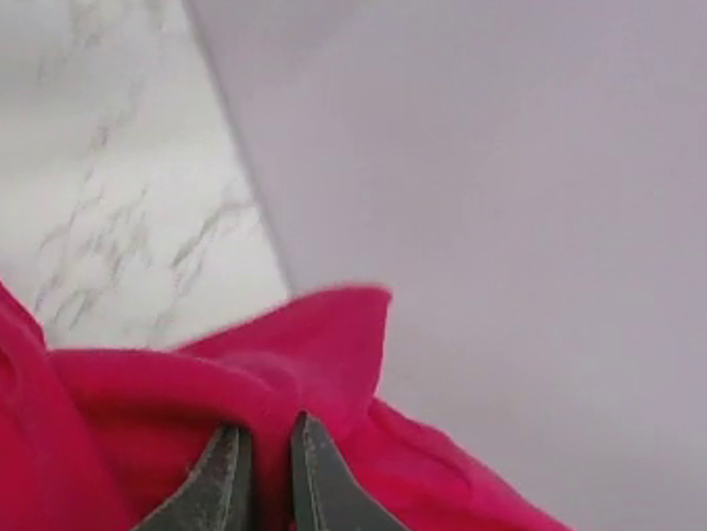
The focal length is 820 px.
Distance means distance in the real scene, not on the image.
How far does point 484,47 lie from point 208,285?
243mm

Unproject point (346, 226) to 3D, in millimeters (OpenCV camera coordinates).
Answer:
(-6, -27, 593)

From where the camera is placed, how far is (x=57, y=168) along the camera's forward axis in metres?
0.512

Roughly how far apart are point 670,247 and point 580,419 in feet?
0.407

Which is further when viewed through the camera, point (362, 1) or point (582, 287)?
point (362, 1)

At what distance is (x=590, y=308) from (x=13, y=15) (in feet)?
1.319

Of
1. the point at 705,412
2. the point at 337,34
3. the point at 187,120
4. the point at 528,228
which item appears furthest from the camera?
the point at 187,120

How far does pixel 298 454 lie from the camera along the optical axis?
0.122 meters

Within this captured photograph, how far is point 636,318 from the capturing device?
482 mm

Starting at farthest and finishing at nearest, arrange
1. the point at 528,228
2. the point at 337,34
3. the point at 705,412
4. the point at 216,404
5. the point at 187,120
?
the point at 187,120 > the point at 337,34 > the point at 528,228 > the point at 705,412 > the point at 216,404

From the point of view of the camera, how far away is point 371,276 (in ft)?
1.938

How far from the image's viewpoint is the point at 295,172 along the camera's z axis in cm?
60.9

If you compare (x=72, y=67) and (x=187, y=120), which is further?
(x=187, y=120)

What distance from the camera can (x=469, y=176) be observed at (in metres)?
0.525

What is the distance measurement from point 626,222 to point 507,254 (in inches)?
3.03

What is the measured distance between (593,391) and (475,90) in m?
0.196

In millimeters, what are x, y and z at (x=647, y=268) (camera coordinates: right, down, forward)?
(163, 2, 473)

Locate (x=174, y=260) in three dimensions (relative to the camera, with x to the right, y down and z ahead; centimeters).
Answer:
(-12.5, -0.4, 56.3)

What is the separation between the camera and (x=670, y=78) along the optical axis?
44.2 centimetres

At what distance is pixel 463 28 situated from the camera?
0.504 metres

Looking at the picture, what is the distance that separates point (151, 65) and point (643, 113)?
0.334m

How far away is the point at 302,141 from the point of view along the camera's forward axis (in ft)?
1.960

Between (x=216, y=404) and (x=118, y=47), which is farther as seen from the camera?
(x=118, y=47)
